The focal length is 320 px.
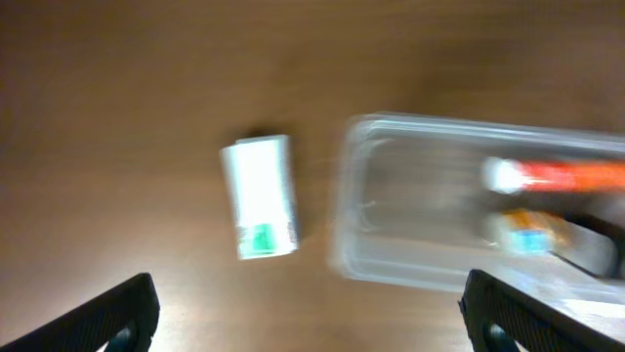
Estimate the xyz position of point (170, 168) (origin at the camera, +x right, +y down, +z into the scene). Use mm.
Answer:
(-167, -9, 366)

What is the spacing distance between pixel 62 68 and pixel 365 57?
351 mm

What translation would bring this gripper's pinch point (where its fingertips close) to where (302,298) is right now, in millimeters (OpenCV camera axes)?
(-13, 107, 271)

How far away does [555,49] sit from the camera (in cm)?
32.4

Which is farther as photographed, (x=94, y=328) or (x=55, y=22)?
(x=55, y=22)

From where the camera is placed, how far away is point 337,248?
1.176 feet

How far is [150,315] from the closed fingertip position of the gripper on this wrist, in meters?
0.048

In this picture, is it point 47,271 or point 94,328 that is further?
point 47,271

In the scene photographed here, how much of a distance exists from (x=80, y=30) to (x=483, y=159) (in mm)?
475

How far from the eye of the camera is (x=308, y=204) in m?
0.357

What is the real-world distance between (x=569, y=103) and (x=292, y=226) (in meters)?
0.320

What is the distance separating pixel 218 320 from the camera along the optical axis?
1.236 feet

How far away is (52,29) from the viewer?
1.191 ft

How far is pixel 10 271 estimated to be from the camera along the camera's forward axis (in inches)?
15.46

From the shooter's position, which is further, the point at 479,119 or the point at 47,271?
the point at 47,271

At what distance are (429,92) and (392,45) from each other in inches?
2.51

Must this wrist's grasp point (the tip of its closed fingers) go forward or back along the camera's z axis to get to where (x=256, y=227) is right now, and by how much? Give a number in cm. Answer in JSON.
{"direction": "forward", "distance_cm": 23.7}

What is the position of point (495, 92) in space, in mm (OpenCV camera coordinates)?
(191, -89, 332)

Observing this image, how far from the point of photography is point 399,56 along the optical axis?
13.26 inches

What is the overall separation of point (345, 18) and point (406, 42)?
0.232 feet

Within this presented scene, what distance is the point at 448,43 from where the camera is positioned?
332mm

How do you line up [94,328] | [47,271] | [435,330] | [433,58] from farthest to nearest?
[47,271] → [435,330] → [433,58] → [94,328]

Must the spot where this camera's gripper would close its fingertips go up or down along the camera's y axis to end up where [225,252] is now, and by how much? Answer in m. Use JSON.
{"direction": "down", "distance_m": 0.055}

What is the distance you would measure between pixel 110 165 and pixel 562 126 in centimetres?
50.3

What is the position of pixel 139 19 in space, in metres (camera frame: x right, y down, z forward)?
(-0.198, -0.178, 0.355)

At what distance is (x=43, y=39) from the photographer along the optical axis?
0.365m

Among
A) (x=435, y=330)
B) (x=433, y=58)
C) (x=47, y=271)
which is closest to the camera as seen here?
(x=433, y=58)
